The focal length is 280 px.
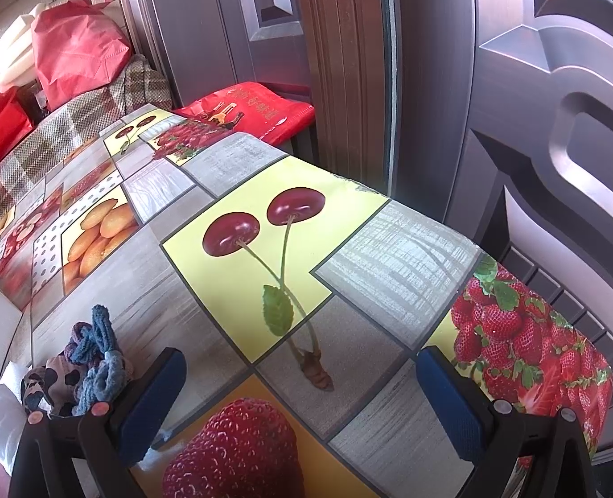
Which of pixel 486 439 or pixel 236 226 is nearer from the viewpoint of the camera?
pixel 486 439

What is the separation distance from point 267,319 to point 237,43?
0.754 meters

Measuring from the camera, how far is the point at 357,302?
0.129 meters

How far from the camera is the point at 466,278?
126 mm

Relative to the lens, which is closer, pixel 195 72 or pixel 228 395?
pixel 228 395

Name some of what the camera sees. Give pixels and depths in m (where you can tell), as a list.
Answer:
- tablecloth (259,244): 0.164 m
- dark door (526,101)
- rope (94,360)
- spotted cloth (50,377)

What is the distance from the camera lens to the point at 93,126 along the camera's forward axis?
18.97 inches

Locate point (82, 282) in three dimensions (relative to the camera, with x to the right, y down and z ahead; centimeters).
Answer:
(-18.6, 2.4, 17.1)

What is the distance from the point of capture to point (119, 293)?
0.157m

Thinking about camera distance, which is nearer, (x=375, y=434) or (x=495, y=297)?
(x=375, y=434)

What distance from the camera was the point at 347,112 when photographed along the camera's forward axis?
0.986ft

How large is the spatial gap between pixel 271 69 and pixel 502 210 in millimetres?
563

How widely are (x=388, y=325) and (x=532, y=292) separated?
0.090 m

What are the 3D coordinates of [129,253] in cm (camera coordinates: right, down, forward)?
(-13.7, 0.1, 18.2)

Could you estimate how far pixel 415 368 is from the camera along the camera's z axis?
10.4 centimetres

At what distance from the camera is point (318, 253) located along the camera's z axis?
0.497ft

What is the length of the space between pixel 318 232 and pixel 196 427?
12.4 cm

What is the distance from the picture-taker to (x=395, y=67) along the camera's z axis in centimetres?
22.3
